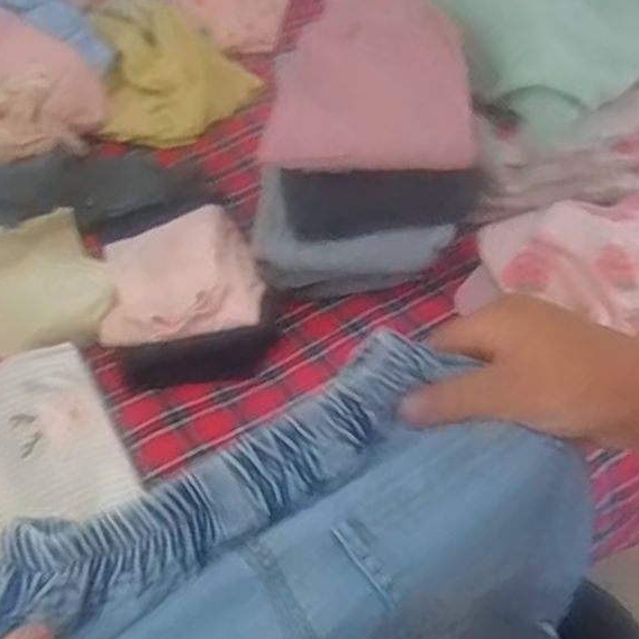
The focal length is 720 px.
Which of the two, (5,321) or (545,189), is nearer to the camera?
(5,321)

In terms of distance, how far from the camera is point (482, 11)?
2.426 feet

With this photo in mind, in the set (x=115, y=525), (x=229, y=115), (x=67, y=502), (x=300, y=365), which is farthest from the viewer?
(x=229, y=115)

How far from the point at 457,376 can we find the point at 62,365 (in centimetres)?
40.8

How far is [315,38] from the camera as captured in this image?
0.73 metres

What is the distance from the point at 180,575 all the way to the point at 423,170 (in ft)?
1.52

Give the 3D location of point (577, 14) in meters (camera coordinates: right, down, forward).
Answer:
(0.246, -0.291, 0.706)

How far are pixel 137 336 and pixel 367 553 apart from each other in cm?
41.7

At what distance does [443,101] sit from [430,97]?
0.044 ft

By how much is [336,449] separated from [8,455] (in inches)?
14.63

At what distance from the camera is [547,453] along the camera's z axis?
34.1 centimetres

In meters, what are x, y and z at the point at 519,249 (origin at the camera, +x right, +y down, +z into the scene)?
(0.191, -0.066, 0.700)

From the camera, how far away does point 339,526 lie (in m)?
0.31

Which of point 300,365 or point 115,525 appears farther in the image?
point 300,365

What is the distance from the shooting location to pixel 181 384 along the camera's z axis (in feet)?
2.26

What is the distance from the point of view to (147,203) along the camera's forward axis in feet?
2.75

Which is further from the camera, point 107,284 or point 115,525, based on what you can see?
point 107,284

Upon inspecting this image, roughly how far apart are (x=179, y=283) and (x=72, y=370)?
127 millimetres

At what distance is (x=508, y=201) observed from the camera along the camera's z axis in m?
0.82

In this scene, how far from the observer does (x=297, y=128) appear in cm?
66.7

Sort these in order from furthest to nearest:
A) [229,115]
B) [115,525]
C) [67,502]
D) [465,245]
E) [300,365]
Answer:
1. [229,115]
2. [465,245]
3. [300,365]
4. [67,502]
5. [115,525]

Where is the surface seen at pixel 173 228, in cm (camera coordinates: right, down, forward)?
(-14.8, -9.2, 73.4)

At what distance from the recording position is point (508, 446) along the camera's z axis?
0.34m
